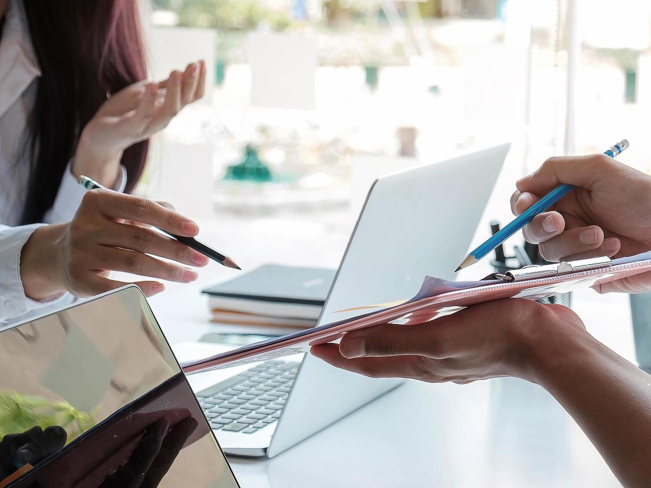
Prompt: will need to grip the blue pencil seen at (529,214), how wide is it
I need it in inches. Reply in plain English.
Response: The breadth of the blue pencil seen at (529,214) is about 0.3 in.

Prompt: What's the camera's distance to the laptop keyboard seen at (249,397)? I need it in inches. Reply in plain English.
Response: The distance from the camera to the laptop keyboard seen at (249,397) is 33.9 in.

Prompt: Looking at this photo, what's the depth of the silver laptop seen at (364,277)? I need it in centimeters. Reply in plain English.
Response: Measured from the camera, the silver laptop seen at (364,277) is 74.8 cm away.

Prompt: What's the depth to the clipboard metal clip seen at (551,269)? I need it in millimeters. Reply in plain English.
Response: The camera is separated from the clipboard metal clip seen at (551,269) by 670 mm.

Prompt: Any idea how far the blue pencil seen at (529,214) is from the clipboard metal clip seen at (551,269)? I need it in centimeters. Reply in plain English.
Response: Taking depth into account, the blue pencil seen at (529,214) and the clipboard metal clip seen at (551,269) are 17.4 cm apart.

